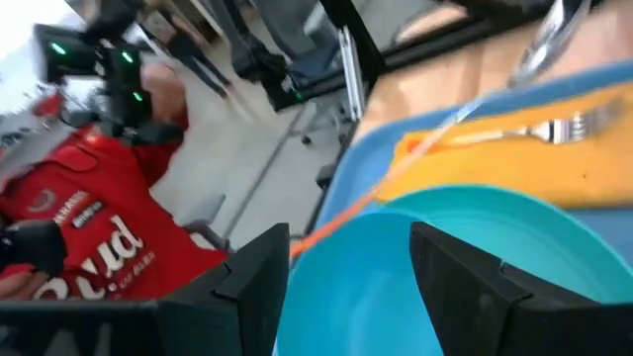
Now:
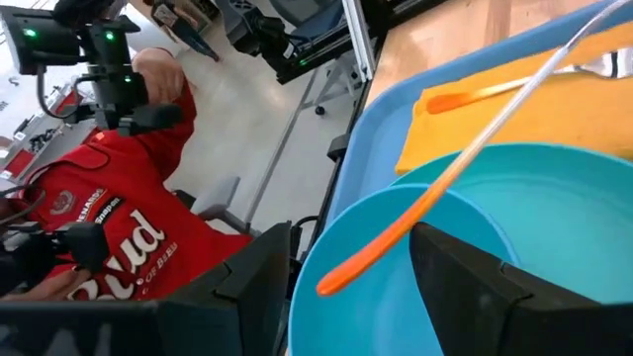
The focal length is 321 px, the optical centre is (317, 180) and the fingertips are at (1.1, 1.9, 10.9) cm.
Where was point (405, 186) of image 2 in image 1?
[388, 211]
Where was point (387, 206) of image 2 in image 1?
[372, 226]
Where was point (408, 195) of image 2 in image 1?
[390, 219]
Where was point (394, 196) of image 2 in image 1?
[378, 218]
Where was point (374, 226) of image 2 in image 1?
[357, 242]
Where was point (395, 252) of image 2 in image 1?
[373, 267]
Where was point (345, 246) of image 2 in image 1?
[332, 258]
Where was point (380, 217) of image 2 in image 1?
[365, 235]
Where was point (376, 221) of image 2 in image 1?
[360, 237]
